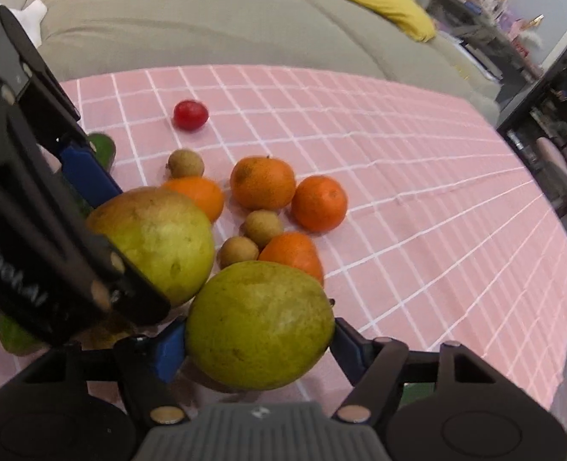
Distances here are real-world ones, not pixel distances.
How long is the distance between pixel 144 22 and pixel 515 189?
77.1 cm

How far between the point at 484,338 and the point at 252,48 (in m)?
0.49

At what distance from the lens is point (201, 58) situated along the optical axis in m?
0.37

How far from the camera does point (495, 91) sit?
119.3 centimetres

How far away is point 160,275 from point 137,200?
37 mm

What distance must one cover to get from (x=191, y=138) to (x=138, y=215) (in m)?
0.16

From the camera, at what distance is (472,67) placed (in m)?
1.10

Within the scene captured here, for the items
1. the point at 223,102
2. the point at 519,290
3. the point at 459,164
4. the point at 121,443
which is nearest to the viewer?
the point at 121,443

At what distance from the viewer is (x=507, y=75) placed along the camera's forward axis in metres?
1.84

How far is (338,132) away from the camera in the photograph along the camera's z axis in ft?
1.18

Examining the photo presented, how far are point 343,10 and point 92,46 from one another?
0.81m

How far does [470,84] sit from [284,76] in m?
1.10

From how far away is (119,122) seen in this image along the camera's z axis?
0.25 metres

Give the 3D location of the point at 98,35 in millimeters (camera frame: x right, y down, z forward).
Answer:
(-250, -281, 327)

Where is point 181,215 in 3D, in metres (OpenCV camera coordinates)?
(-0.046, -0.007, 0.141)

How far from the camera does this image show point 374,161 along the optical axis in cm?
35.4

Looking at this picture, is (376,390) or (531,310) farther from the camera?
(531,310)

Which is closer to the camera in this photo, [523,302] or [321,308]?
[321,308]

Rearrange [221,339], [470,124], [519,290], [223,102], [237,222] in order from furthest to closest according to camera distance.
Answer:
[470,124] > [519,290] > [223,102] > [237,222] > [221,339]

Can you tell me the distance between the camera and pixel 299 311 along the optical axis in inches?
4.53

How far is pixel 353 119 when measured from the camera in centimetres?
39.7

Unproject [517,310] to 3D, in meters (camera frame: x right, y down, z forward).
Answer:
(0.309, 0.098, 0.323)

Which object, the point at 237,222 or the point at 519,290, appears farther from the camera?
the point at 519,290
